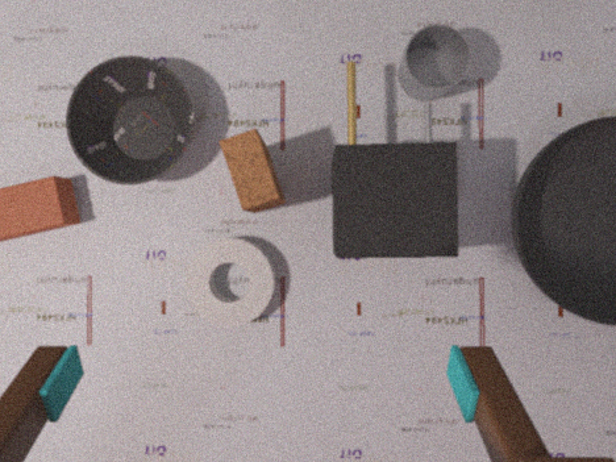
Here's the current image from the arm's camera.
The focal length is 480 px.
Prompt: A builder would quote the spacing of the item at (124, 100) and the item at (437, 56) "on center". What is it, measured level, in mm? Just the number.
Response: 235

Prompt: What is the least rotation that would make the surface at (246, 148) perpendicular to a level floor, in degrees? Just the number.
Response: 90

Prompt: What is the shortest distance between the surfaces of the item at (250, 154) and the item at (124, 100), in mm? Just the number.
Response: 30

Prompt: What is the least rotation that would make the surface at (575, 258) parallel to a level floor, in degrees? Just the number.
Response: 0

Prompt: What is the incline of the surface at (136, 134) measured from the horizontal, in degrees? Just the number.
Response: 0

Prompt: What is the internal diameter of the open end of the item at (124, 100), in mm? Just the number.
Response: 94

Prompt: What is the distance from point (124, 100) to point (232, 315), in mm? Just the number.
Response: 197

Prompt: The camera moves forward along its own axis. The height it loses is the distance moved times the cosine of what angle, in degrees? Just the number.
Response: 1

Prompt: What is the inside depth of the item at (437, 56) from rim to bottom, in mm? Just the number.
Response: 38

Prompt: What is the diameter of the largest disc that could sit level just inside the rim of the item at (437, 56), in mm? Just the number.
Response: 46

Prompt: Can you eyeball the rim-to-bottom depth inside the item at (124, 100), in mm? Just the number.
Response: 32

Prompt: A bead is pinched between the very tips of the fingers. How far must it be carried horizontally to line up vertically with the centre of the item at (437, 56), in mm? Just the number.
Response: 194

